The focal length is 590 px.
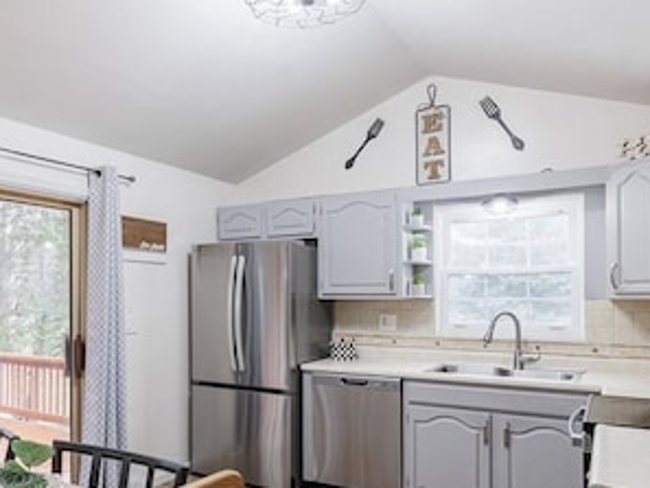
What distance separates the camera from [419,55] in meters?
4.06

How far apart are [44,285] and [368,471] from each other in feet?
7.65

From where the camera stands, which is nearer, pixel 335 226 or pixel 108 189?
pixel 108 189

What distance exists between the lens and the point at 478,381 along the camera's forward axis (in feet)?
11.6

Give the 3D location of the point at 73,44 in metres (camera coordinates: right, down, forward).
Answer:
(-1.19, -0.93, 2.70)

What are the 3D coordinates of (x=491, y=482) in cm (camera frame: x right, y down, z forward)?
(90, 136, 348)

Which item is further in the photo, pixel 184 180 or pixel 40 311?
pixel 184 180

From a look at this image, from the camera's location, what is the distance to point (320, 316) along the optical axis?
437cm

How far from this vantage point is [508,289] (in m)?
4.24

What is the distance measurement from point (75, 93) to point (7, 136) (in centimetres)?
44

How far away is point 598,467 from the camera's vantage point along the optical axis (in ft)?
5.84

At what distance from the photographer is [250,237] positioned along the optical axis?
452cm

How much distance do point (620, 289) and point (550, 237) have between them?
0.73 m

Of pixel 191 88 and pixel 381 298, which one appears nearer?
pixel 191 88

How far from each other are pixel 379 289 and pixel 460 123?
1242 millimetres

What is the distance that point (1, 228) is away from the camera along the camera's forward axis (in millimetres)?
3064

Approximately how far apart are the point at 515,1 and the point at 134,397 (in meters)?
3.02

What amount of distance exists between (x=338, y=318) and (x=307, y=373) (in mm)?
711

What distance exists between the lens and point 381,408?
3.76 meters

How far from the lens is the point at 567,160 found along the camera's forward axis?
13.4ft

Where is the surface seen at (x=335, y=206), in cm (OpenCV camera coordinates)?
(3, -24, 423)
